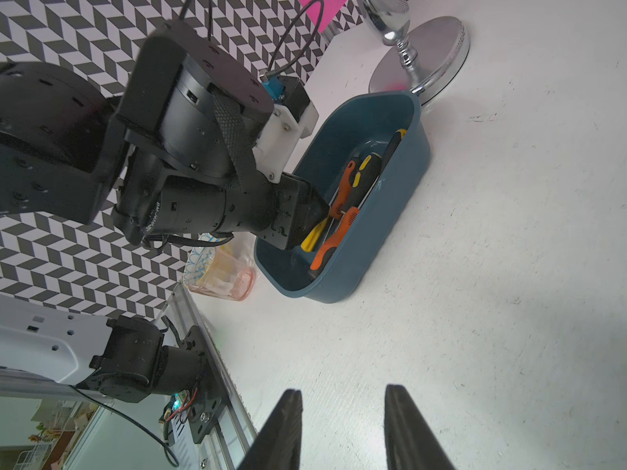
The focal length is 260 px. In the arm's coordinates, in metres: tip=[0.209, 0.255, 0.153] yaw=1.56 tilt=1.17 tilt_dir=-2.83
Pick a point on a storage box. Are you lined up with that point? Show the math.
Storage box: at (387, 211)
Spot straight below the gripper: (454, 418)
Gap right in the picture ≈ -0.014 m
Gap up in the picture ≈ 0.171 m
Picture right, in the arm's axes = (cos(yaw), sin(yaw)) = (cos(1.56), sin(1.56)) = (0.011, 1.000)
Picture up, in the arm's axes = (-sin(yaw), cos(yaw)) = (-1.000, 0.011)
Move = gap right × picture right + gap up × picture up = -0.014 × (0.011, 1.000) + 0.171 × (-1.000, 0.011) = (-0.171, -0.012) m
Goal = tip + move = (0.209, 0.255) + (-0.171, -0.012) = (0.038, 0.243) m
Distance to move = √((-0.171)² + (-0.012)²) = 0.171 m
Lined up (within 0.02 m)? 0.171 ≥ 0.02, so no
